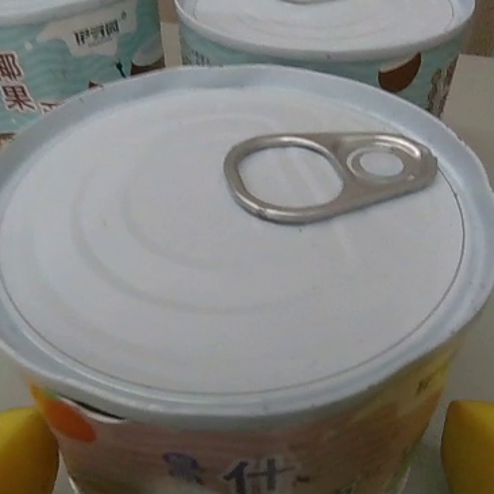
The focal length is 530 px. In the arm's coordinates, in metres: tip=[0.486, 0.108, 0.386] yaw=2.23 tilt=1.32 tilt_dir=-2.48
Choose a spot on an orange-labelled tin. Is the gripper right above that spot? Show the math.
Orange-labelled tin: at (228, 257)
Going straight down, the gripper lands at: (250, 429)
Offset right in the image ~ -0.003 m
Offset up in the image ~ 0.000 m
Image right, in the arm's axes = (cos(yaw), sin(yaw)) = (cos(2.23), sin(2.23)) = (-0.612, 0.790)
Image up, in the arm's axes = (-sin(yaw), cos(yaw)) = (-0.790, -0.612)
Move = offset right * image right + offset up * image up = -0.003 * (-0.612, 0.790) + 0.000 * (-0.790, -0.612) = (0.002, -0.002) m
Goal = tip + move = (0.486, 0.108) + (0.002, -0.002) = (0.488, 0.106) m
Distance to move = sqrt(0.002**2 + (-0.002)**2) = 0.003 m
Lined up (within 0.02 m)? 0.003 < 0.02, so yes
